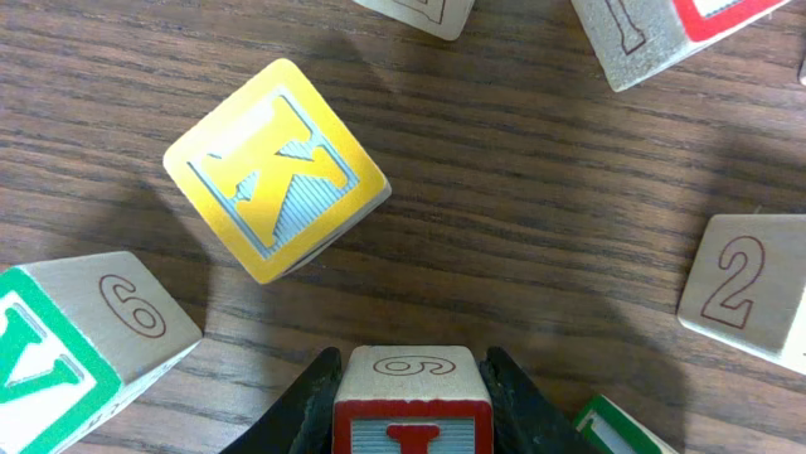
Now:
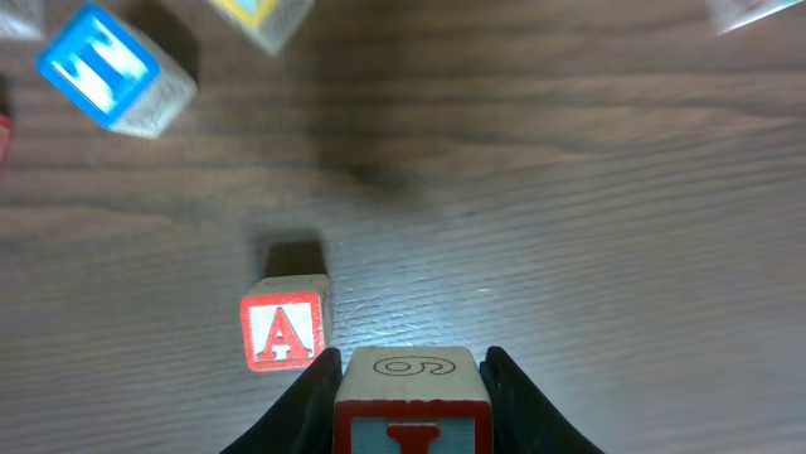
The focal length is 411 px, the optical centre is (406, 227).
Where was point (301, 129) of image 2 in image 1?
out of view
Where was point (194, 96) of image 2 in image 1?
out of view
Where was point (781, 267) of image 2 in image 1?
out of view
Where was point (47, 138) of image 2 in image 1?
out of view
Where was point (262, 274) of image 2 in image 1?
out of view
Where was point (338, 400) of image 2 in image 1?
on the gripper
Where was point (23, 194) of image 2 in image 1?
out of view
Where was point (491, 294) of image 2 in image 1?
out of view
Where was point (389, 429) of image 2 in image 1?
moved
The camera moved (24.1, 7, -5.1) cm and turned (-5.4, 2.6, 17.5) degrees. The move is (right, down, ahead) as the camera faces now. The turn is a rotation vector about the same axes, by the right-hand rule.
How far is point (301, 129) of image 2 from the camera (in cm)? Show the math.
Same point in image 1: out of view, so can't triangulate
Depth by eye ≈ 17.5 cm
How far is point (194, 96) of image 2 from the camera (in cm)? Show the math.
Same point in image 1: out of view, so can't triangulate
Depth by eye ≈ 17.0 cm
